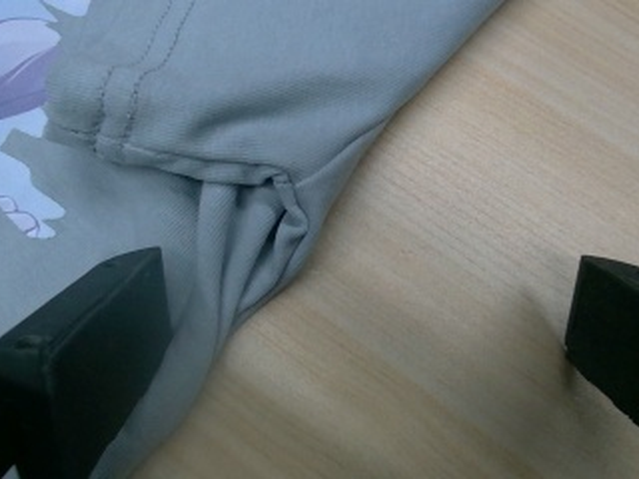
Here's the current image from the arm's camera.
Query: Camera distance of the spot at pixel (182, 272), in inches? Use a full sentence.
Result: The depth of the spot at pixel (182, 272) is 3.5 inches.
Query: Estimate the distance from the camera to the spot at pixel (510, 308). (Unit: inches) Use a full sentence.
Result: In camera coordinates, the spot at pixel (510, 308) has a depth of 4.0 inches.
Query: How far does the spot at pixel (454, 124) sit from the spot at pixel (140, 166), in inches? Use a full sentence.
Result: The direct distance between the spot at pixel (140, 166) and the spot at pixel (454, 124) works out to 3.1 inches.
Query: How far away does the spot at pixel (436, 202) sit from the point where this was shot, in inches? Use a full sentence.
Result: The distance from the camera to the spot at pixel (436, 202) comes out to 4.3 inches.
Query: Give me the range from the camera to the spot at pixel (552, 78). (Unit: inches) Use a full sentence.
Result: Along the camera's viewing axis, the spot at pixel (552, 78) is 4.7 inches out.
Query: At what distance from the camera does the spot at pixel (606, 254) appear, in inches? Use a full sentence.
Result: In camera coordinates, the spot at pixel (606, 254) has a depth of 4.1 inches.
